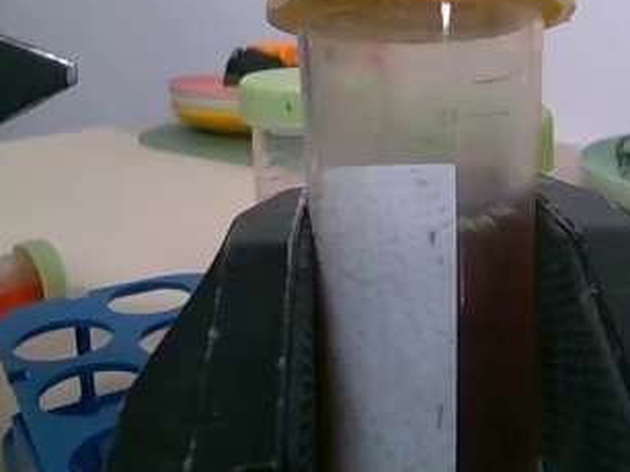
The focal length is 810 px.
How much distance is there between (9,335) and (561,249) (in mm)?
190

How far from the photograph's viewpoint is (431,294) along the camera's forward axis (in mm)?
75

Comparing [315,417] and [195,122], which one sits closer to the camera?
[315,417]

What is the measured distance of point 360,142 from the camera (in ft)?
0.256

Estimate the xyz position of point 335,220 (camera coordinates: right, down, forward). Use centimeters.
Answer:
(0.2, -0.2, 7.9)

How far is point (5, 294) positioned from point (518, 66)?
0.307 meters

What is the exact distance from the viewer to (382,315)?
7.6cm

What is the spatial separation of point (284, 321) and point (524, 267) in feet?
0.085

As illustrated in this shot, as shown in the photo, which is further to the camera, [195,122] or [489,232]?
[195,122]

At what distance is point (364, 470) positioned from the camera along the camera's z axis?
3.12 inches

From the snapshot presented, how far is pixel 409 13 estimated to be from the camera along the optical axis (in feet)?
0.247

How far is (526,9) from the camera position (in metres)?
0.079

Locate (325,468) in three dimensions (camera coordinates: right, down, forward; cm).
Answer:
(0.1, 2.3, 8.1)

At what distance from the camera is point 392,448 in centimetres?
7.8

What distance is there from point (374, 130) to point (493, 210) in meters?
0.014

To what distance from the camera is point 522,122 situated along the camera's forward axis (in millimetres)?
80

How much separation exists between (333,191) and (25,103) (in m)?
0.144

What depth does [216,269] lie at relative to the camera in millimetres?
76

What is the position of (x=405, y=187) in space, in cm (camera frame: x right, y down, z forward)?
(0.8, -0.5, 7.4)
